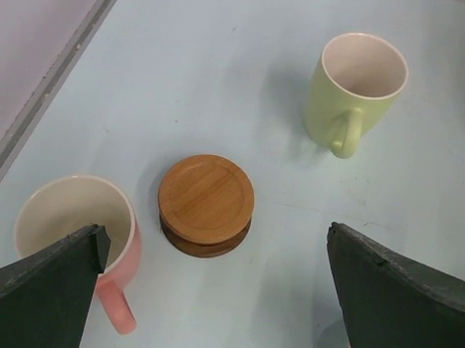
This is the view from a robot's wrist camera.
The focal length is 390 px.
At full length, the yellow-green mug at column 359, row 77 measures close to 4.7 inches.
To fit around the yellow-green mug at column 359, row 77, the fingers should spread 3.0 inches.
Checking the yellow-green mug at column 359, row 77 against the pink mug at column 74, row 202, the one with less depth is the pink mug.
